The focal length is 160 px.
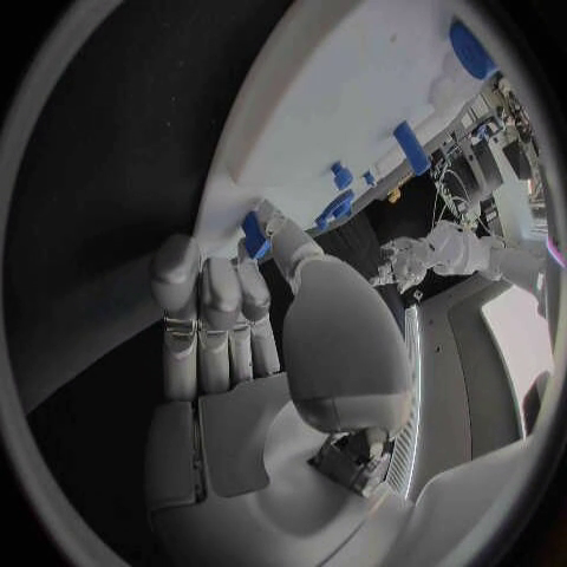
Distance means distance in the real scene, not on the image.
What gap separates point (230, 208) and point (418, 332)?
297.8 cm

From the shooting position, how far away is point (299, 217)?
8.33 inches

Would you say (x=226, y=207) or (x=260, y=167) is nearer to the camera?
(x=260, y=167)

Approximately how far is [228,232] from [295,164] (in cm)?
7.4

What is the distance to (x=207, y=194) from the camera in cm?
7.7

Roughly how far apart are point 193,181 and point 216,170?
0.015m

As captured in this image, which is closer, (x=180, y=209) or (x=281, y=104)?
(x=281, y=104)

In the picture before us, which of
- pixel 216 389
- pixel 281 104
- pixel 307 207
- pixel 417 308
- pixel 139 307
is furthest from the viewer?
pixel 417 308

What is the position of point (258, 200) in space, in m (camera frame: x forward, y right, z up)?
(0.113, -0.016, 0.050)

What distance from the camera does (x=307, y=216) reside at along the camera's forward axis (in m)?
0.231

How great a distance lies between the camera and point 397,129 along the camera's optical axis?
0.084 metres

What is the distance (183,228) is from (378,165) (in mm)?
247

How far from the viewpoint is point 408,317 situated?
232.7cm

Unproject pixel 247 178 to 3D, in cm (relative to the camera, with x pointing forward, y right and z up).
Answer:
(6.4, -1.4, 3.7)

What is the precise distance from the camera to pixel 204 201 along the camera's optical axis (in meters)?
0.081

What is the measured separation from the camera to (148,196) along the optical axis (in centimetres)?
5.7

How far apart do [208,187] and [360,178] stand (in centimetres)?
23.1

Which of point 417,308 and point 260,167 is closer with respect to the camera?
point 260,167

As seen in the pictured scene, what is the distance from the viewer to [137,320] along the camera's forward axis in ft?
0.485

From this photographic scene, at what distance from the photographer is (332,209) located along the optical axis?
23.9 cm

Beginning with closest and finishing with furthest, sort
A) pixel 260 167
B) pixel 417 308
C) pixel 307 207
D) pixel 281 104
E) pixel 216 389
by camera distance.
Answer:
pixel 281 104 → pixel 260 167 → pixel 216 389 → pixel 307 207 → pixel 417 308

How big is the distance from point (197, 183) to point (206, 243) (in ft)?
0.172

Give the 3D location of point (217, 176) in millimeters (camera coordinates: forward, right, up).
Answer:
(70, -31, 43)
